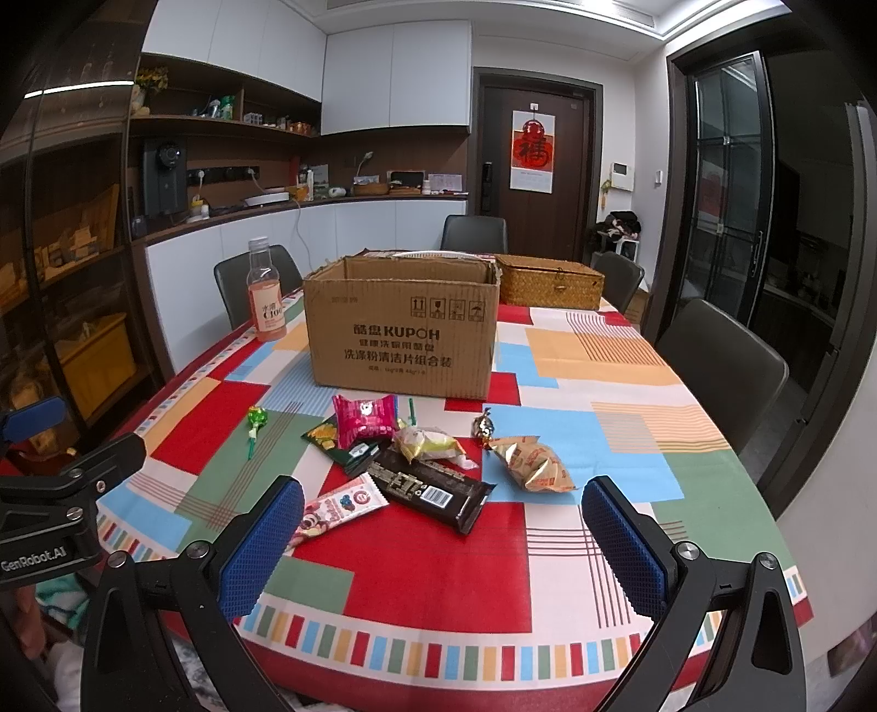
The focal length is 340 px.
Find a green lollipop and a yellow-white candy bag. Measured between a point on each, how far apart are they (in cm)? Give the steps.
Green lollipop: at (256, 422), depth ≈ 35.3 cm
Yellow-white candy bag: at (428, 444), depth ≈ 29.8 cm
Gap across the image ≈ 20.6 cm
Depth gap = 35.3 − 29.8 = 5.5 cm
Total distance = √(gap across the image² + depth gap²) = √(20.6² + 5.5²) = 21.3 cm
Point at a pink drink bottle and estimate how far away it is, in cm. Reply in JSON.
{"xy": [266, 299], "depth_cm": 53.6}
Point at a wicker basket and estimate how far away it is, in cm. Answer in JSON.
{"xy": [551, 282], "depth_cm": 73.2}
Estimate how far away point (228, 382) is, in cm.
44.6
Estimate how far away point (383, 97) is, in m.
1.61
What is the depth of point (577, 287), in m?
0.74
